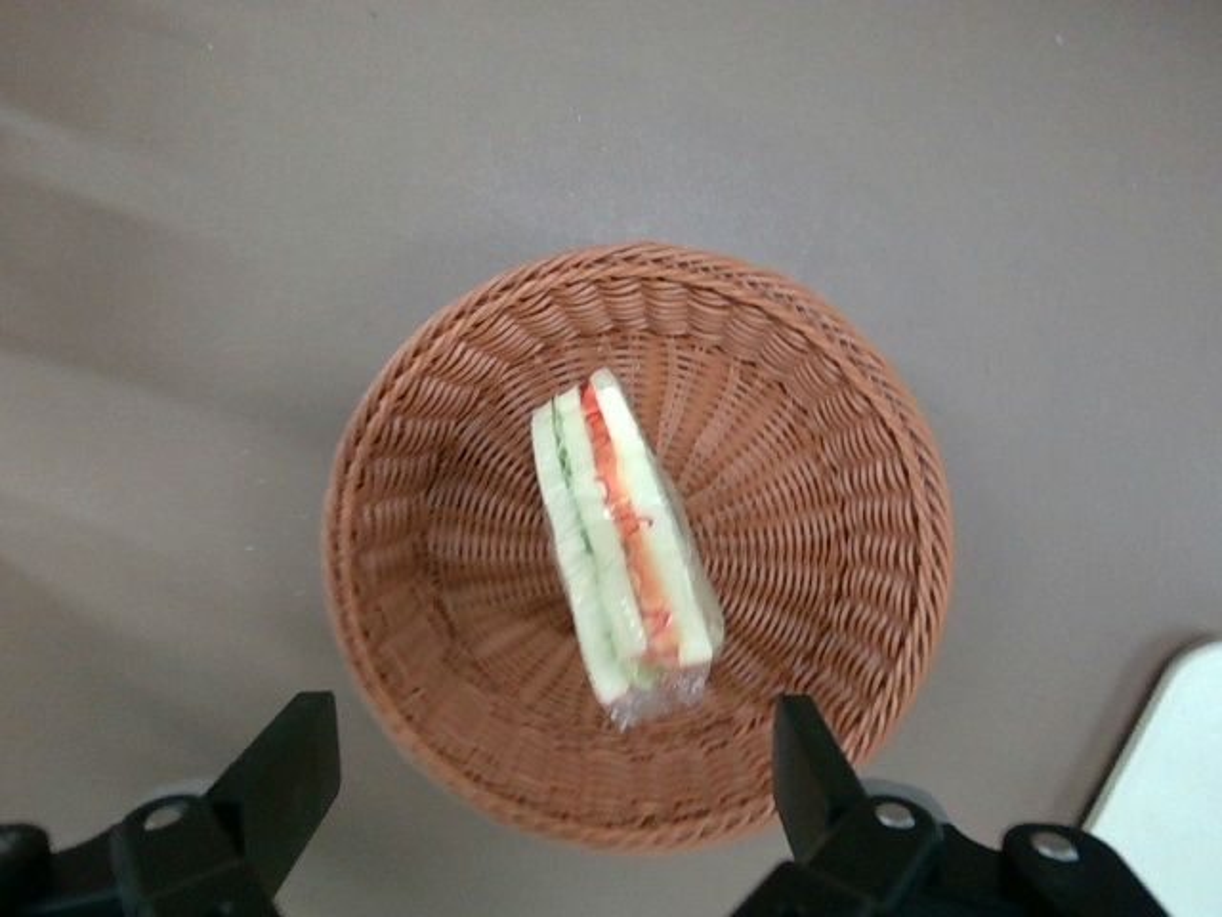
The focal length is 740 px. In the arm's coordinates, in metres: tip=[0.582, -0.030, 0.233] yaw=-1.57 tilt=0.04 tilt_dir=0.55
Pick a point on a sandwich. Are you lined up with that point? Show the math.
Sandwich: pixel (621, 545)
Where the gripper would land: (591, 557)
Offset right in the image ≈ 0.012 m
Offset up in the image ≈ 0.005 m
Image right, in the arm's axes = (cos(yaw), sin(yaw)) = (cos(-1.57), sin(-1.57)) = (0.001, -1.000)
Image up, in the arm's axes = (-sin(yaw), cos(yaw)) = (1.000, 0.001)
Move = offset right × image right + offset up × image up = 0.012 × (0.001, -1.000) + 0.005 × (1.000, 0.001) = (0.005, -0.012) m
New position = tip + move = (0.582, -0.030) + (0.005, -0.012) = (0.587, -0.042) m
Length of the move = √(0.005² + (-0.012)²) = 0.013 m
Lined up (within 0.02 m)? 0.013 < 0.02, so yes
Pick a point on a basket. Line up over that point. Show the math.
Basket: pixel (821, 402)
Where the gripper would land: (591, 557)
Offset right in the image ≈ 0.109 m
Offset up in the image ≈ 0.057 m
Image right, in the arm's axes = (cos(yaw), sin(yaw)) = (cos(-1.57), sin(-1.57)) = (0.001, -1.000)
Image up, in the arm's axes = (-sin(yaw), cos(yaw)) = (1.000, 0.001)
Move = offset right × image right + offset up × image up = 0.109 × (0.001, -1.000) + 0.057 × (1.000, 0.001) = (0.057, -0.109) m
New position = tip + move = (0.582, -0.030) + (0.057, -0.109) = (0.639, -0.139) m
Length of the move = √(0.057² + (-0.109)²) = 0.123 m
Lined up already (within 0.02 m)? 0.123 ≥ 0.02, so no
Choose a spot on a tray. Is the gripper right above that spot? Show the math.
Tray: pixel (1179, 803)
Where the gripper would land: (591, 557)
Offset right in the image ≈ 0.322 m
Offset up in the image ≈ -0.171 m
Image right, in the arm's axes = (cos(yaw), sin(yaw)) = (cos(-1.57), sin(-1.57)) = (0.001, -1.000)
Image up, in the arm's axes = (-sin(yaw), cos(yaw)) = (1.000, 0.001)
Move = offset right × image right + offset up × image up = 0.322 × (0.001, -1.000) + (-0.171) × (1.000, 0.001) = (-0.171, -0.322) m
New position = tip + move = (0.582, -0.030) + (-0.171, -0.322) = (0.411, -0.352) m
Length of the move = √((-0.171)² + (-0.322)²) = 0.365 m
Lined up (within 0.02 m)? 0.365 ≥ 0.02, so no
